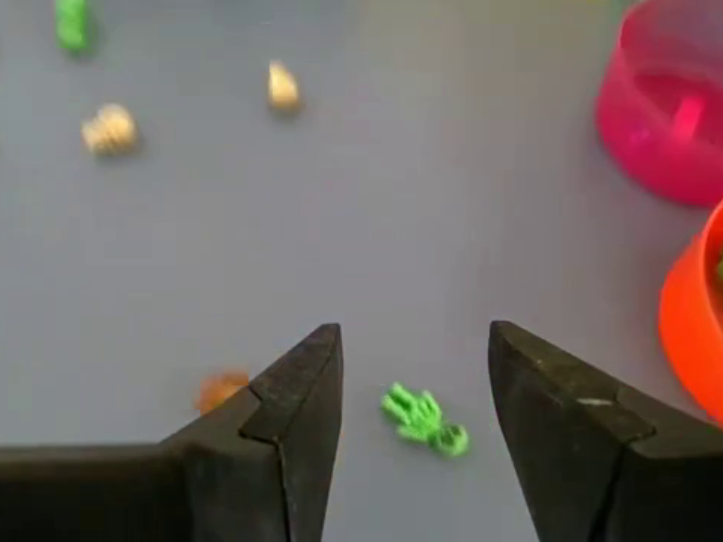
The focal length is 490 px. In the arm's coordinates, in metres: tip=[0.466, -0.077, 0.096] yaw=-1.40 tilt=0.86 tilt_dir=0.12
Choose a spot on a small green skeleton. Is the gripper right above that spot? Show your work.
Small green skeleton: pixel (414, 408)
Spot straight below the gripper: (381, 429)
Error right in the picture ≈ 0.012 m
Error up in the picture ≈ 0.006 m
Picture right, in the arm's axes = (cos(yaw), sin(yaw)) = (cos(-1.40), sin(-1.40)) = (0.170, -0.985)
Picture up, in the arm's axes = (-sin(yaw), cos(yaw)) = (0.985, 0.170)
Move = error right · picture right + error up · picture up = 0.012 · (0.170, -0.985) + 0.006 · (0.985, 0.170) = (0.008, -0.011) m
Goal = tip + move = (0.466, -0.077) + (0.008, -0.011) = (0.474, -0.088) m
Length of the move = √(0.008² + (-0.011)²) = 0.014 m
Lined up (within 0.02 m)? 0.014 < 0.02, so yes
